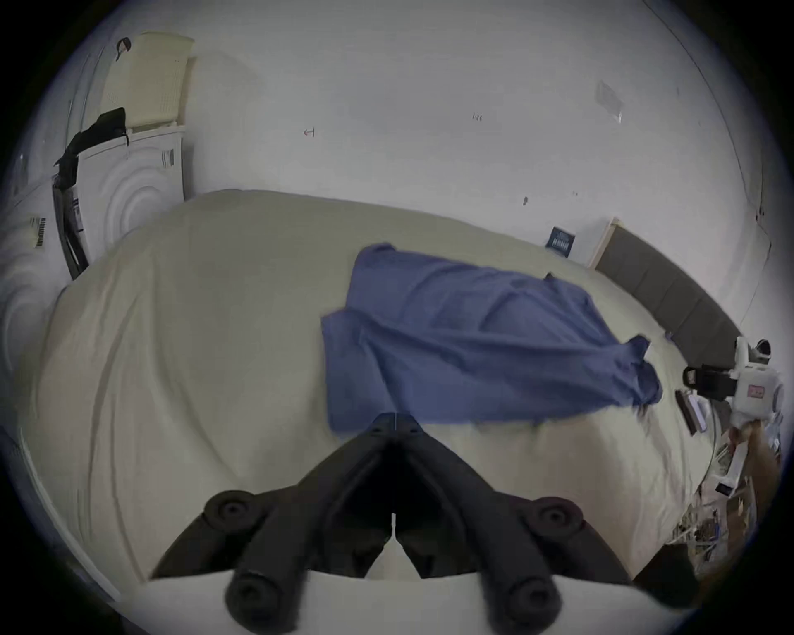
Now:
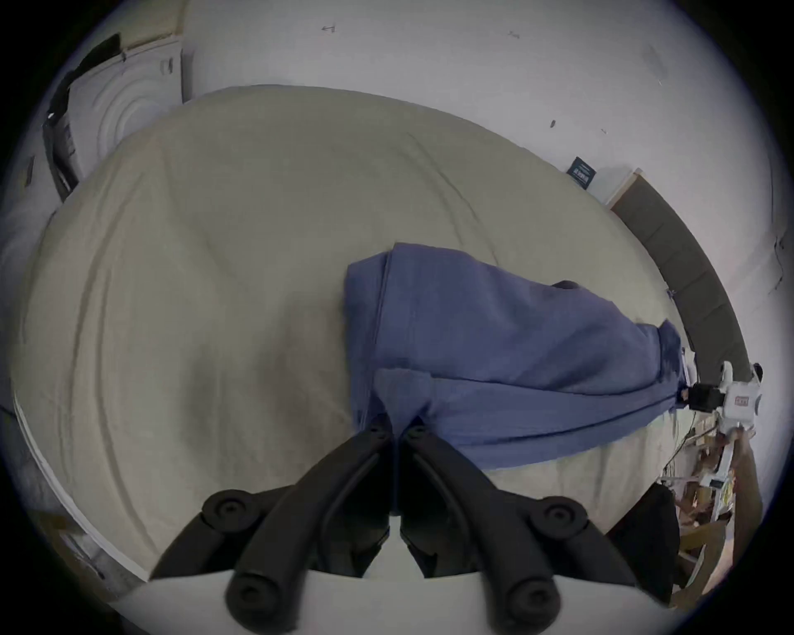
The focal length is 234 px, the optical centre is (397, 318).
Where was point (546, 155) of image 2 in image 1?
[523, 235]
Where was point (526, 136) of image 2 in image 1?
[501, 218]
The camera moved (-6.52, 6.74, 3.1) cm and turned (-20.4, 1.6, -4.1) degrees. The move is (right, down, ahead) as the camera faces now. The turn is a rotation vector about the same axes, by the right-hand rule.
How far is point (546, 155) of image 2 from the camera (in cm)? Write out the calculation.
Match in image 1: (523, 235)
Lens distortion: too large to triangulate
Estimated depth ≈ 77.6 cm
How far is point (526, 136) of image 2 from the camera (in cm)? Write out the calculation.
Match in image 1: (501, 218)
Lens distortion: too large to triangulate
Estimated depth ≈ 71.8 cm
